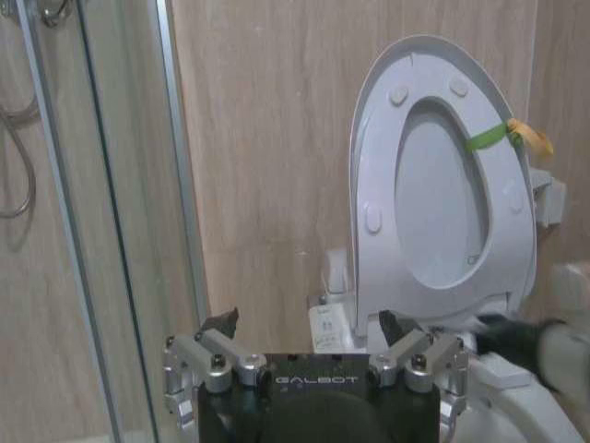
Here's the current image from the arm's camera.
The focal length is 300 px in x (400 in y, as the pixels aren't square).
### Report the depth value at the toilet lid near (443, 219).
0.685 meters.

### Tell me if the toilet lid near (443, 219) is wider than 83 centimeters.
No.

